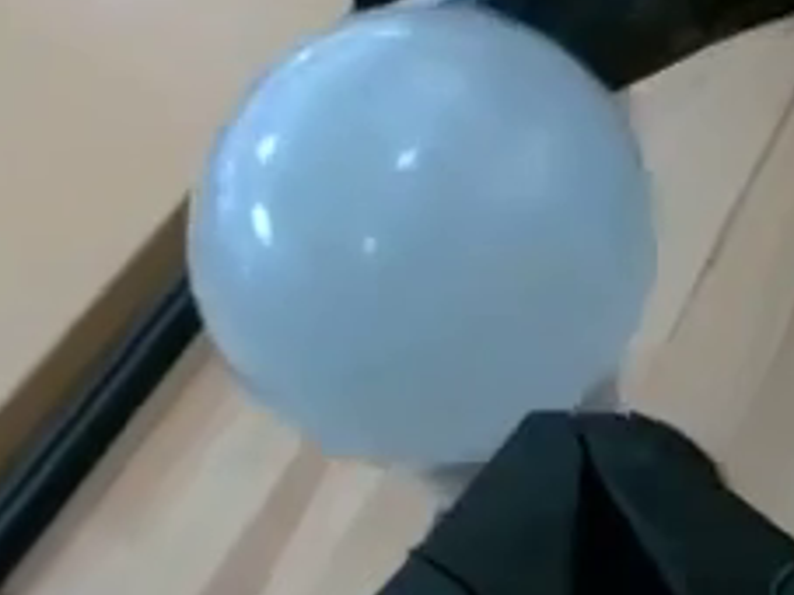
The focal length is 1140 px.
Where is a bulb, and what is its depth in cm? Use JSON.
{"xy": [417, 204], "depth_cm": 12.0}
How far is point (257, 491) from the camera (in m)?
0.51
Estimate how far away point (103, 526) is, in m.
0.52
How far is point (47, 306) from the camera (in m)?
0.65
